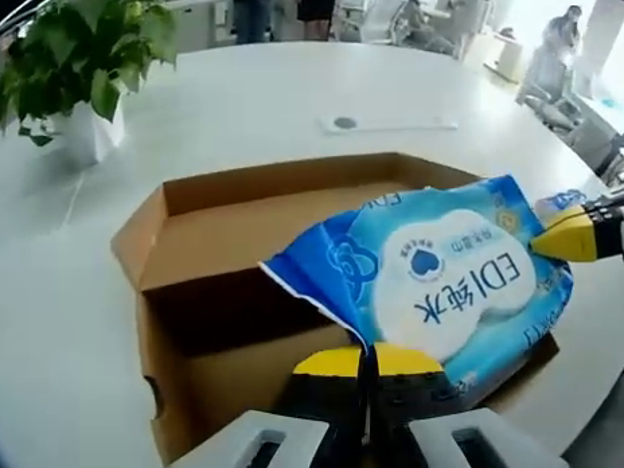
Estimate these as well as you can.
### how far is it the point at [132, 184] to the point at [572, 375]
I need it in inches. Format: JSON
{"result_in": 25.6}

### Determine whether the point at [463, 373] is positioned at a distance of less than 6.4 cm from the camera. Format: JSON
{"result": false}

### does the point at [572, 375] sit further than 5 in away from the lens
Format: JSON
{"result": true}

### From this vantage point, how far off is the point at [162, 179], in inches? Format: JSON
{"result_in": 14.7}

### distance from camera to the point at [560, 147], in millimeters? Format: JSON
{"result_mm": 543}

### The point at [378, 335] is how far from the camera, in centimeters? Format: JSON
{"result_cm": 11.5}

